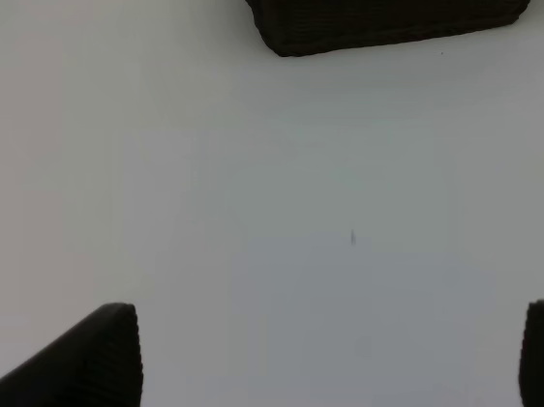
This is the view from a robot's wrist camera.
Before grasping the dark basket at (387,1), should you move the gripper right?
Yes.
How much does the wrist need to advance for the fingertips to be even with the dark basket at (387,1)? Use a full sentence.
Only counting the approach direction, the dark basket at (387,1) is forward of the fingertip plane by 405 millimeters.
